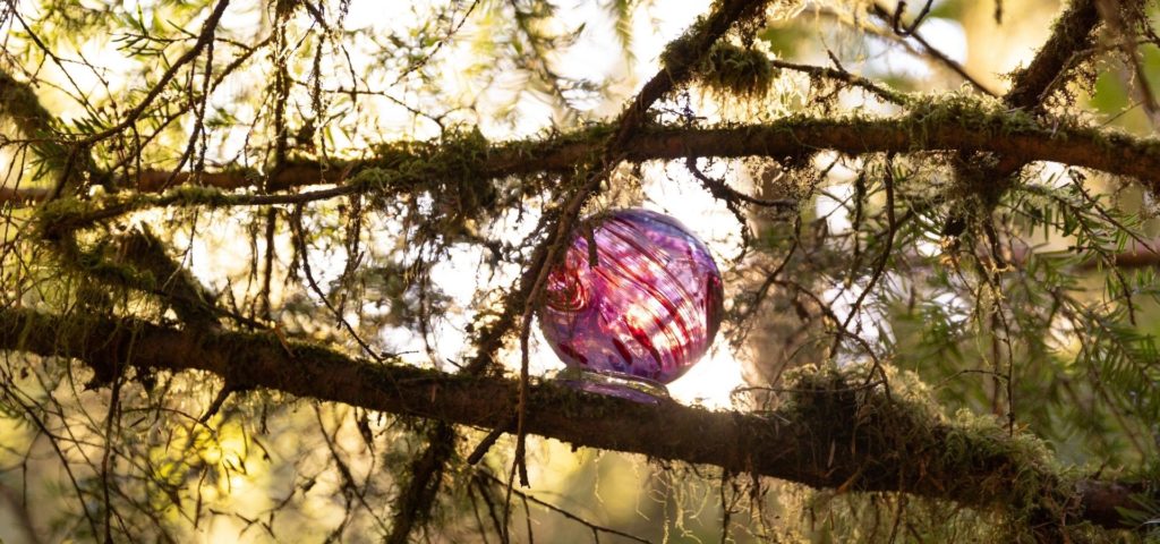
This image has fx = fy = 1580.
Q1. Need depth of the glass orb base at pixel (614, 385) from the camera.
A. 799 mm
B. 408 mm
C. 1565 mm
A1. A

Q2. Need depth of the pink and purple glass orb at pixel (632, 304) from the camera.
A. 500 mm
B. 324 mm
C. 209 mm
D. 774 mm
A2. D

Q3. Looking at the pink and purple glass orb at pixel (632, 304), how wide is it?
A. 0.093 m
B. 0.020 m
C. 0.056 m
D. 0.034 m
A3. A

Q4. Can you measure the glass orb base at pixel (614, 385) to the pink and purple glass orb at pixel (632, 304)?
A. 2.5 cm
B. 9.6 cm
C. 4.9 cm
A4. C

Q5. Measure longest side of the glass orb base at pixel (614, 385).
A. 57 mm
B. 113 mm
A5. A

